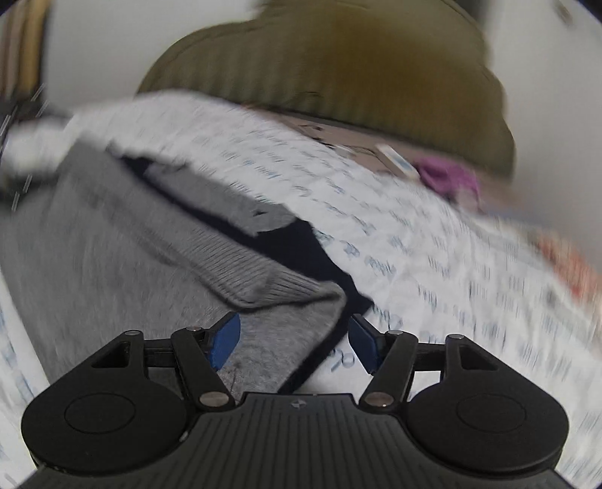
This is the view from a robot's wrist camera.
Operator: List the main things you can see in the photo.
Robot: bed, headboard, white patterned bedding, grey garment, dark cloth, black gripper
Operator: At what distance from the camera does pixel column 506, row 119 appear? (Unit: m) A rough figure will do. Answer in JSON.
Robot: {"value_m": 1.17}
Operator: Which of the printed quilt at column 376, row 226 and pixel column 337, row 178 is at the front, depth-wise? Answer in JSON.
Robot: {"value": "printed quilt at column 376, row 226"}
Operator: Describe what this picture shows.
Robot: A black gripper with blue fingertips is in front of a bed with white patterned bedding, where a partly folded grey garment with a dark section is spread out.
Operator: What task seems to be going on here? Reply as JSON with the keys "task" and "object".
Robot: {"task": "folding clothes on a bed", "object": "grey garment"}
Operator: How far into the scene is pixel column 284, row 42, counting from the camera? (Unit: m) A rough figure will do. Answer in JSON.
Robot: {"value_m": 0.79}
